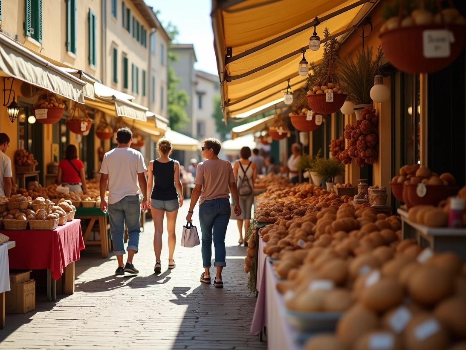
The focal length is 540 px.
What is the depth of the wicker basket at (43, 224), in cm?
633.2
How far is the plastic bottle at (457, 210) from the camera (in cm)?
324.8
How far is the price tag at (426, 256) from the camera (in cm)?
285.2
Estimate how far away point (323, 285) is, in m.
2.79
